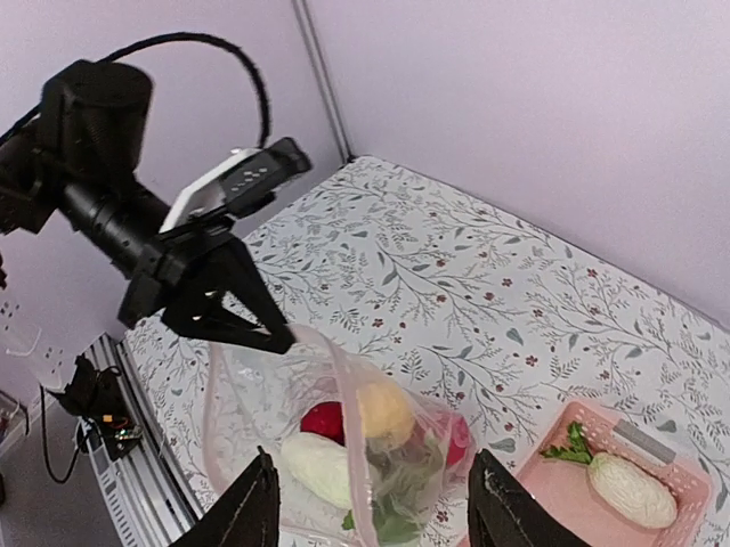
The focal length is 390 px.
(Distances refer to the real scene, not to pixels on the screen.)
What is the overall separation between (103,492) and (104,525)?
59mm

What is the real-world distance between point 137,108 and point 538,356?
20.58 inches

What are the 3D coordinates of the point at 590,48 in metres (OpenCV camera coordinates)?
(0.284, -0.283, 0.381)

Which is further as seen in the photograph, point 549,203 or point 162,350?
point 162,350

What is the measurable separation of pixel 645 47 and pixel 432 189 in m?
0.506

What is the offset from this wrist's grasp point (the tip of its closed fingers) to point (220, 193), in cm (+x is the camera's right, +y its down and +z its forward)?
(-8.9, -9.9, 12.5)

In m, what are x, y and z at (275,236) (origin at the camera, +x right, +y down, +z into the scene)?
(-0.190, -0.073, 0.796)

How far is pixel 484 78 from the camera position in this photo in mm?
544

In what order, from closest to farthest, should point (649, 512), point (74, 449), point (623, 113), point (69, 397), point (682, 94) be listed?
point (649, 512), point (682, 94), point (623, 113), point (69, 397), point (74, 449)

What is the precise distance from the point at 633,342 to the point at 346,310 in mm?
446

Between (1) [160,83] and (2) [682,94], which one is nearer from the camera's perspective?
(2) [682,94]

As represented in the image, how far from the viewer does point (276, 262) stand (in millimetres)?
740

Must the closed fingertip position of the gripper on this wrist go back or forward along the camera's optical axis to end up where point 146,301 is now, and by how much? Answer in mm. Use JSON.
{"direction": "forward", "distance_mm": 109}

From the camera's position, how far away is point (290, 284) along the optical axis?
2.262 feet

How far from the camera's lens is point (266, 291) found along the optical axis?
0.248m

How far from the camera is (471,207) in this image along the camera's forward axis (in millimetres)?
718

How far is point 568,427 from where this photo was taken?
1.258ft

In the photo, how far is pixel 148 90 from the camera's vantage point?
0.190m

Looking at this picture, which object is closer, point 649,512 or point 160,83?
point 649,512

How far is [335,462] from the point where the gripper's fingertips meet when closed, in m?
0.249

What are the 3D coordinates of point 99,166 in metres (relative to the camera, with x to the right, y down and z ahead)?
(-0.161, -0.063, 0.191)

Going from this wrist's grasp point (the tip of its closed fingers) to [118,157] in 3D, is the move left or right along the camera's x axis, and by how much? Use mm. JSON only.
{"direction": "left", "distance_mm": 151}

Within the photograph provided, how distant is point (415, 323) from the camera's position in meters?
0.576

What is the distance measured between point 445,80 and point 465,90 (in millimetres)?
44

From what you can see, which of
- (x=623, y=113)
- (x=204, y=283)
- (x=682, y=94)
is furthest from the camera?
(x=623, y=113)

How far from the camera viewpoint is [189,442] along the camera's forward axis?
0.512 metres

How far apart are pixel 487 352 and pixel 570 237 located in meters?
0.273
